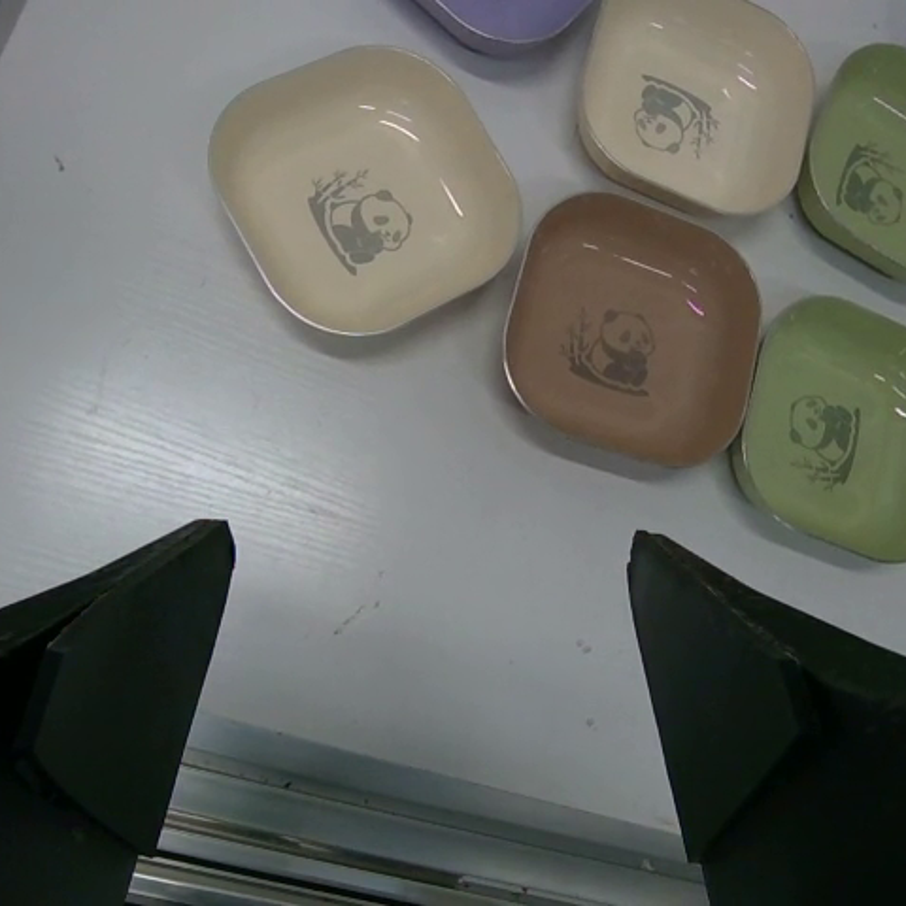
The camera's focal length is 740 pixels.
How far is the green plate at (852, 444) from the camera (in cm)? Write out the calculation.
Real span ≈ 13.8 cm
Opposite edges: (826, 538), (888, 320)
Span in pixels = √((888 - 826)² + (538 - 320)²) = 227 px
Distance = focal length · real span / span in pixels = 740 · 13.8 / 227 = 45.0 cm
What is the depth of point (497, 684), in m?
0.390
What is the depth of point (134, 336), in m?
0.372
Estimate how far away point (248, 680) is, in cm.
36.3
